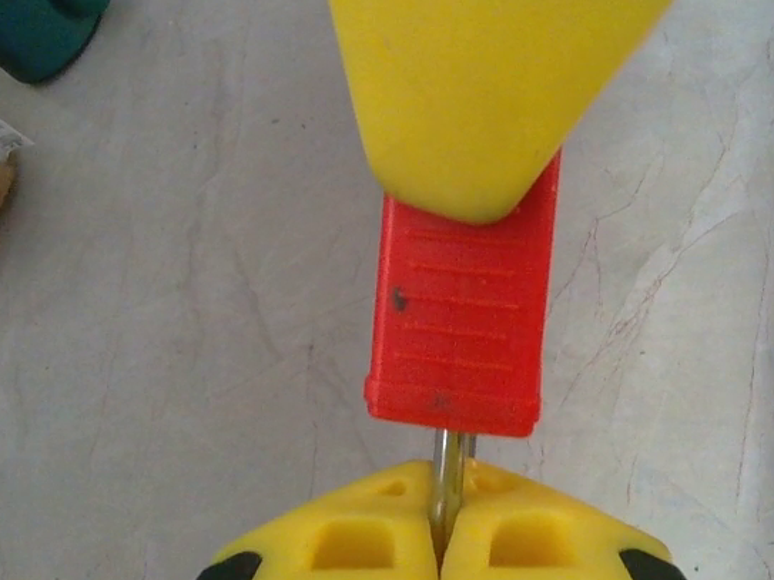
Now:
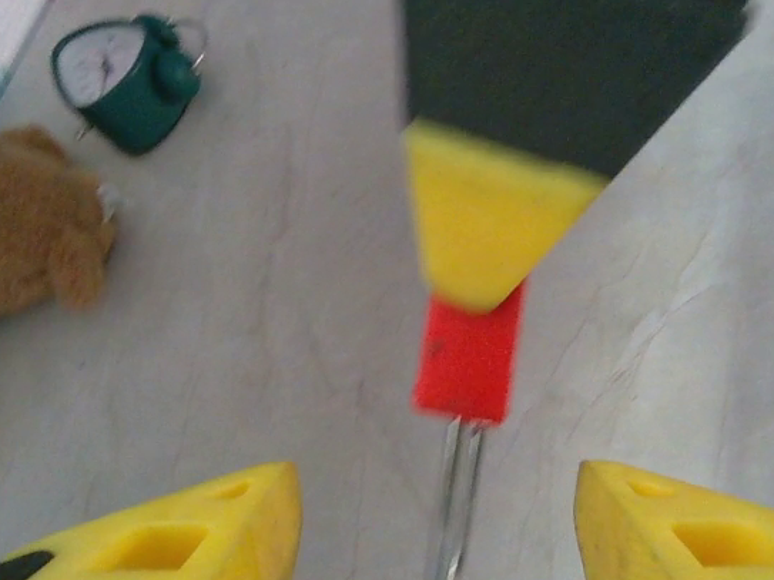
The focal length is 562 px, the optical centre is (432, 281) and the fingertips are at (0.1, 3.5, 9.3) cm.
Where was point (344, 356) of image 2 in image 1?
[290, 314]
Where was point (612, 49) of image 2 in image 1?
out of view
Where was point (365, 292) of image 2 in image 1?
[314, 236]
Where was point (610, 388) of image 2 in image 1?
[613, 341]
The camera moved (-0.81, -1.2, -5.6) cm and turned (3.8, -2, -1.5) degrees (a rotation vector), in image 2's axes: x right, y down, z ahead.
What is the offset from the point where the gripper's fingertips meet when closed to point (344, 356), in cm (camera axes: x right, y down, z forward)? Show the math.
Same point in image 1: (290, 314)
Lens distortion: small
With the camera's turn undone = (290, 314) rotated by (-3.8, 2, 1.5) degrees = (309, 348)
Disparity in x = 309 − 344 = -35 px
Pixels from centre = 309 − 432 = -123 px
Depth = (focal length × move right − pixels from centre × move ahead) ÷ disparity = (562 × (-0.81) − (-123) × (-5.6)) ÷ (-35) = (-455.22 − 688.8) ÷ (-35) = -1144.02 ÷ (-35) = 32.7 cm
Right of the camera = (x − centre x) × depth ÷ focal length = (344 − 432) × 32.7 ÷ 562 = -5.1 cm
Down from the camera = (y − centre y) × depth ÷ focal length = (356 − 281) × 32.7 ÷ 562 = 4.4 cm
From the fingertips = (right, down, depth) − fingertips = (-5.1, 4.4, 32.7) − (0.1, 3.5, 9.3) = (-5.2, 0.9, 23.4) cm
Is that point where the fingertips would close? no
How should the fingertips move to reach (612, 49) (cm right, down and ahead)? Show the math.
Same point in image 1: out of view, so can't triangulate
Depth ≈ 8.1 cm
Right of the camera = (x − centre x) × depth ÷ focal length = (612 − 432) × 8.1 ÷ 562 = 2.6 cm
Down from the camera = (y − centre y) × depth ÷ focal length = (49 − 281) × 8.1 ÷ 562 = -3.3 cm
From the fingertips = (right, down, depth) − fingertips = (2.6, -3.3, 8.1) − (0.1, 3.5, 9.3) = (2.5, -6.8, -1.2) cm
Is that point where the fingertips would close? no
